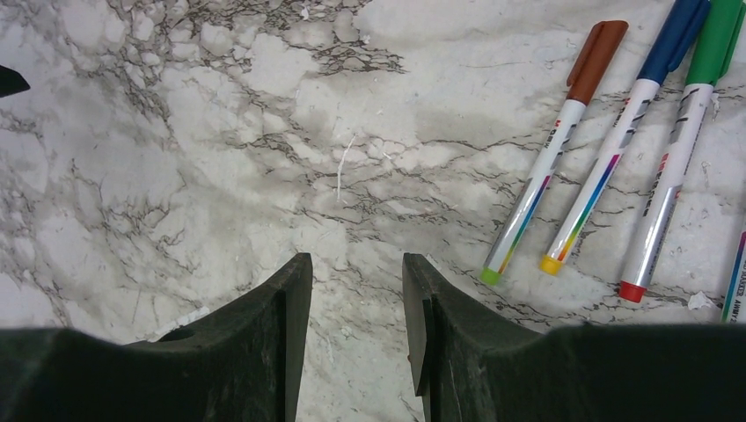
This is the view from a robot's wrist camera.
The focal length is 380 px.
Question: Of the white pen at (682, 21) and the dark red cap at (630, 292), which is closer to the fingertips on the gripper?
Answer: the dark red cap

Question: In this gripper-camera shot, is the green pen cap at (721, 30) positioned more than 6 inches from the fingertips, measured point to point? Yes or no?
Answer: yes

